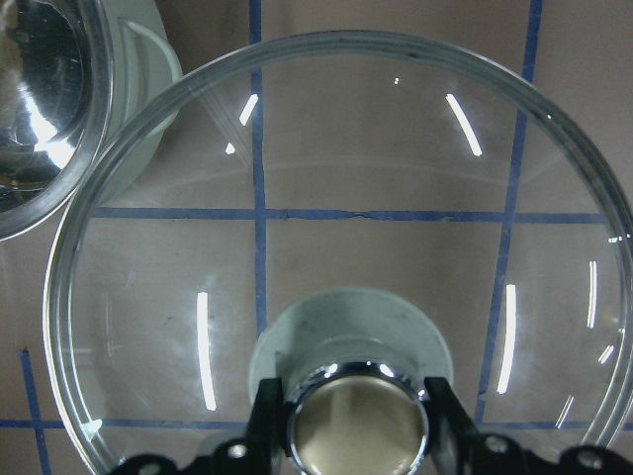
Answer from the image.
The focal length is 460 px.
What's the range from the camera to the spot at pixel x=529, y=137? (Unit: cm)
about 41.5 centimetres
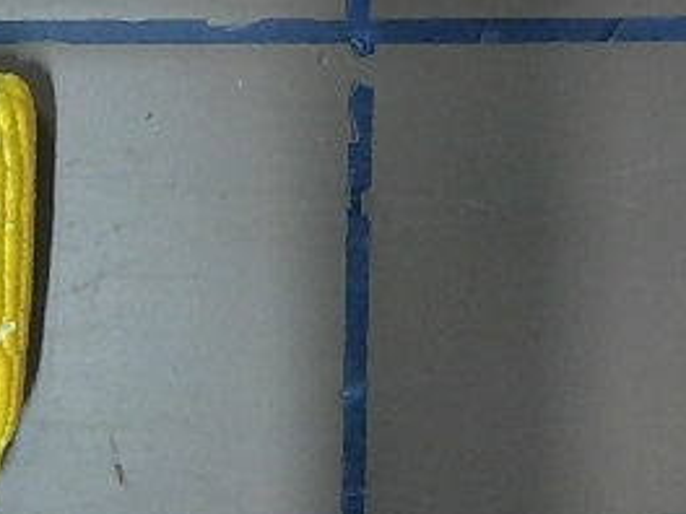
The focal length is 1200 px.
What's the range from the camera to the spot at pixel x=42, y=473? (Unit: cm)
about 53.9 centimetres
